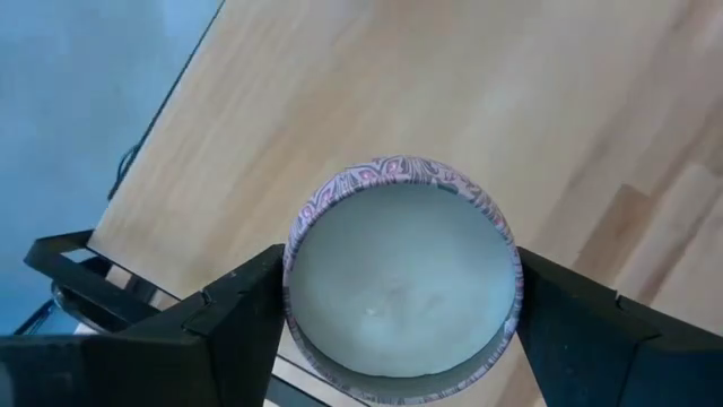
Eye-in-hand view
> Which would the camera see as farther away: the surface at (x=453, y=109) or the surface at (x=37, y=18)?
surface at (x=37, y=18)
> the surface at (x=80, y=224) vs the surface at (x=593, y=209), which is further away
surface at (x=80, y=224)
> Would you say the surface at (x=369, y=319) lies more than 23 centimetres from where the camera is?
No.
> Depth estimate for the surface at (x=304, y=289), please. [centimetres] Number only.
9.3
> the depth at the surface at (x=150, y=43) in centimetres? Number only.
114.9
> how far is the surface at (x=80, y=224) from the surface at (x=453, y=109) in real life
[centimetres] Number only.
137.7
